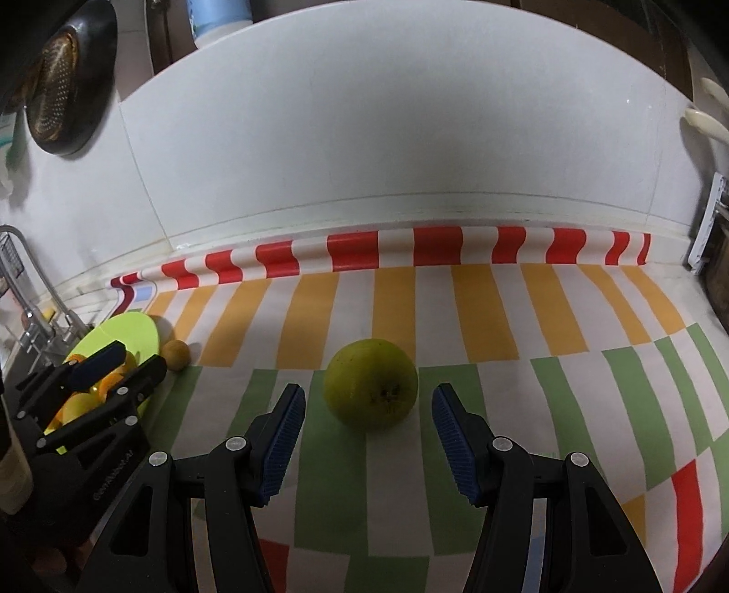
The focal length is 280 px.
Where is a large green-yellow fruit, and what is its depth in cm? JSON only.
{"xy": [370, 379], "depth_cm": 12.8}
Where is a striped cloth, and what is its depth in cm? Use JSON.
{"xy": [570, 357], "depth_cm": 16.2}
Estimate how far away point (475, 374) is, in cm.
16.8
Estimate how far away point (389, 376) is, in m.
0.131
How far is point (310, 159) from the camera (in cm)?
21.4
